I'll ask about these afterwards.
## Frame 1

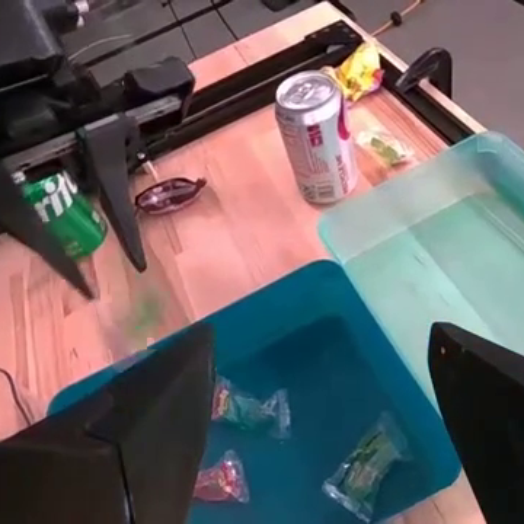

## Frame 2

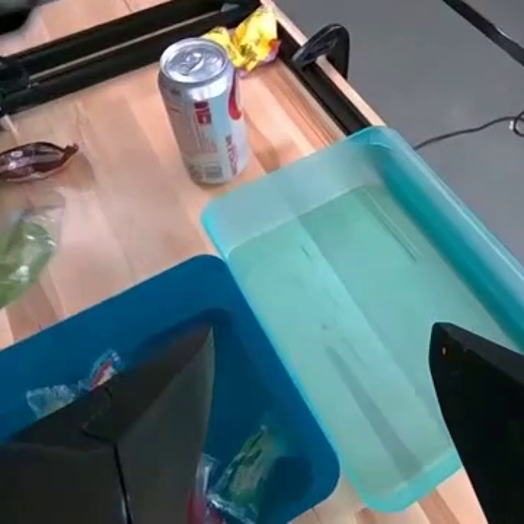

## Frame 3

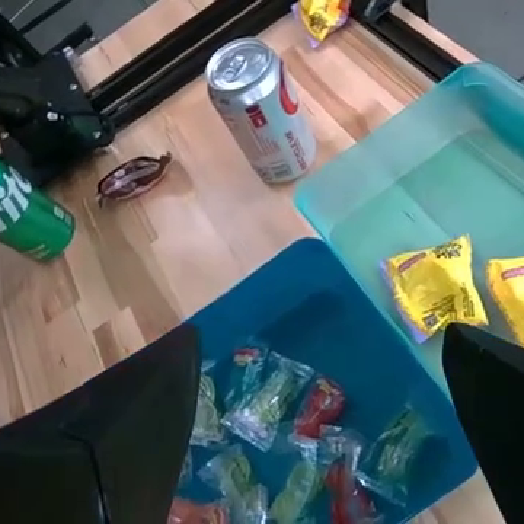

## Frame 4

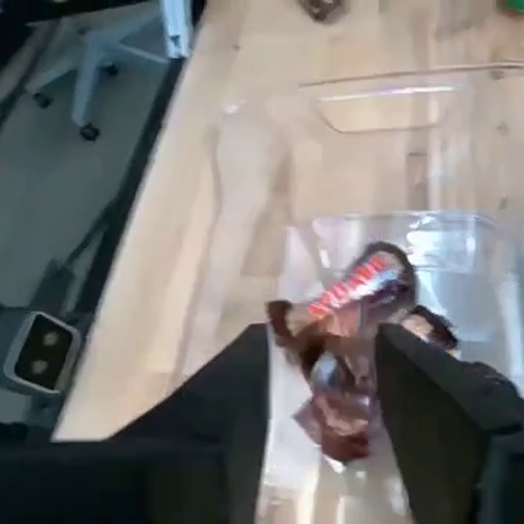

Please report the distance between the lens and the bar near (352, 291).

10.4 inches.

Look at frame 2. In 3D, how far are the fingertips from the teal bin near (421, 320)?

12.0 inches.

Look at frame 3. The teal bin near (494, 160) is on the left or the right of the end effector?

Right.

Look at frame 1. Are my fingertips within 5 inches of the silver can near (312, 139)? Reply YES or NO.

NO.

